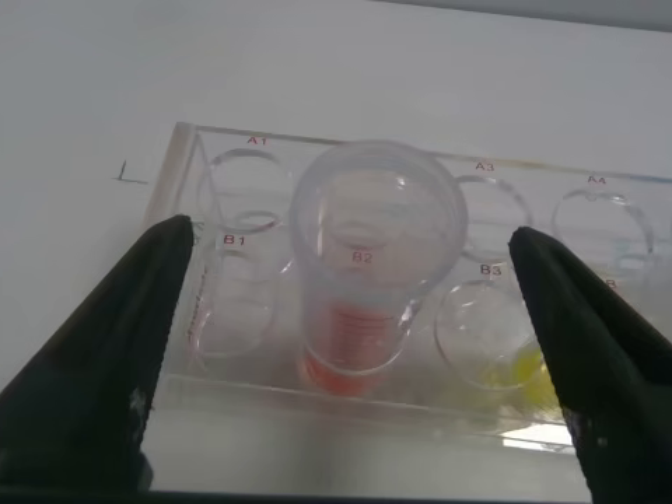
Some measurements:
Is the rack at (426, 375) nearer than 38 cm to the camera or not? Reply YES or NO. YES
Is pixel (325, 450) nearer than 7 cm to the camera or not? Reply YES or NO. NO
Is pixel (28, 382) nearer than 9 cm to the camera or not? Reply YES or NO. YES
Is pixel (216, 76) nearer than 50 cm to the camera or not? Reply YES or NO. YES
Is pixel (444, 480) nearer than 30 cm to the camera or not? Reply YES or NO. YES
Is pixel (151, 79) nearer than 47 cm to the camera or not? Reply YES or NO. YES
